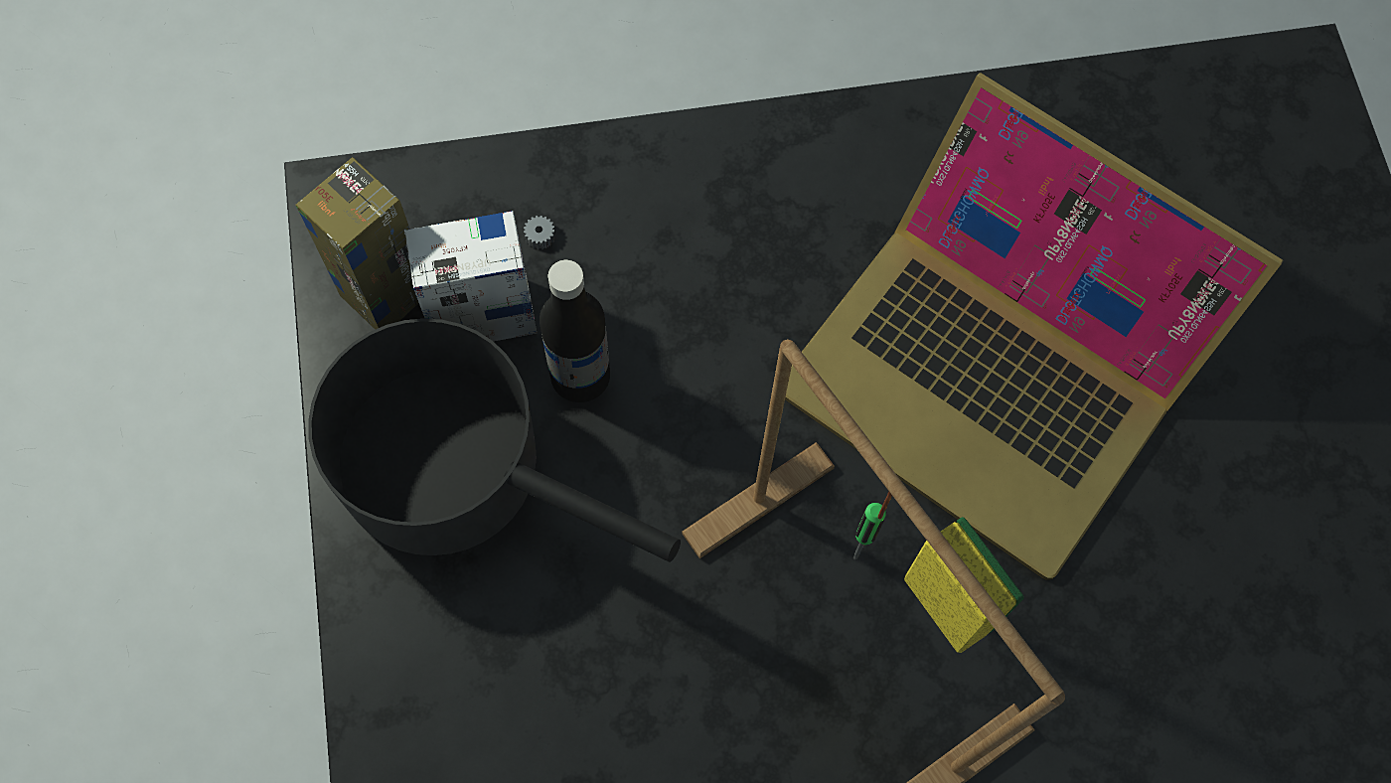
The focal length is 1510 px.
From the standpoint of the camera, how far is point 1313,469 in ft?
4.89

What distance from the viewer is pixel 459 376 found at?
4.948 feet

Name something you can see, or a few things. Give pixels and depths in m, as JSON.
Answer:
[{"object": "gear", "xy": [540, 233], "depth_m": 1.553}, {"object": "screwdriver", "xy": [868, 527], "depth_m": 1.156}]

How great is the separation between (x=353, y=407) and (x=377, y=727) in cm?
30.9

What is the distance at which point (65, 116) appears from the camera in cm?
262.9

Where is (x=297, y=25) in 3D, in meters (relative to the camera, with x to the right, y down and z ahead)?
(-0.711, -0.655, 2.703)

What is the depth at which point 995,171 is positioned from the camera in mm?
1468

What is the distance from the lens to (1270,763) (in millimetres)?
1389

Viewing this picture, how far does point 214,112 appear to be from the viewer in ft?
8.65

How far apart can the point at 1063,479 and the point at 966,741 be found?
27.4 centimetres

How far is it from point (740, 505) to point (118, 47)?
1.78 meters

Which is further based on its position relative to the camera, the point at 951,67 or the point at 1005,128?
the point at 951,67

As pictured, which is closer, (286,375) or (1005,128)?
(1005,128)

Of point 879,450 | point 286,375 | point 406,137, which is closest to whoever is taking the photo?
point 879,450

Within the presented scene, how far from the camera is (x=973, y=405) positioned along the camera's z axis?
1496 millimetres

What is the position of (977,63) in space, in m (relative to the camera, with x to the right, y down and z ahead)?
(0.503, -0.586, 2.698)

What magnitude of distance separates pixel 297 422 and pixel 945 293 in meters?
1.27

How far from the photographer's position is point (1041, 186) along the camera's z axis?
1.45 meters
